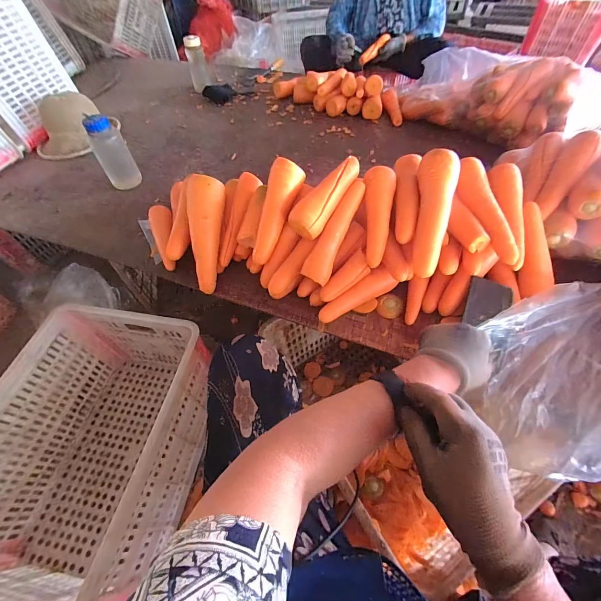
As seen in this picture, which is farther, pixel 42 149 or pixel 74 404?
pixel 42 149

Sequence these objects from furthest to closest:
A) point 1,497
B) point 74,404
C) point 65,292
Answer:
point 65,292, point 74,404, point 1,497

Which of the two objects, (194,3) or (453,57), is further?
(194,3)

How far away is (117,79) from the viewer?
1262mm

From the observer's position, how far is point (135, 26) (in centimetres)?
136.4

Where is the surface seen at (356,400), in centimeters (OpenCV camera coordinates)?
(5.9, 10.5, 31.7)

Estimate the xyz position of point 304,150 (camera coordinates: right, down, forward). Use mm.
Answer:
(12, -462, 924)

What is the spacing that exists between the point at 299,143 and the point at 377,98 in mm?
315

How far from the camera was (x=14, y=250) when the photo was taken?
1.027 metres

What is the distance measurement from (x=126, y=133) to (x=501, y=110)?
1142 mm

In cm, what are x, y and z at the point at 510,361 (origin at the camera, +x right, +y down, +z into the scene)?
(35.0, 10.1, 50.0)

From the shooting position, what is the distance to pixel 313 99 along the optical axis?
3.488ft

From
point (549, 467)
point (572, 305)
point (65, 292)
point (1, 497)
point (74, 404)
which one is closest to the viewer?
point (549, 467)

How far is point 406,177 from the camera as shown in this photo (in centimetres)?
56.1

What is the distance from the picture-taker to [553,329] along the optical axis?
518 mm

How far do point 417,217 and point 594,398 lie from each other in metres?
0.388

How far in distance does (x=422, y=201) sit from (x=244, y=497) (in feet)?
1.679

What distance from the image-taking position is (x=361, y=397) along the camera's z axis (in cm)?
32.1

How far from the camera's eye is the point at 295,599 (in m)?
0.260

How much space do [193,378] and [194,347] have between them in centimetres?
7.9

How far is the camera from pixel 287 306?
0.600 meters

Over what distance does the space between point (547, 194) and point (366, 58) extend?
1094 mm

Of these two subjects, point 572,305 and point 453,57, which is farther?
point 453,57
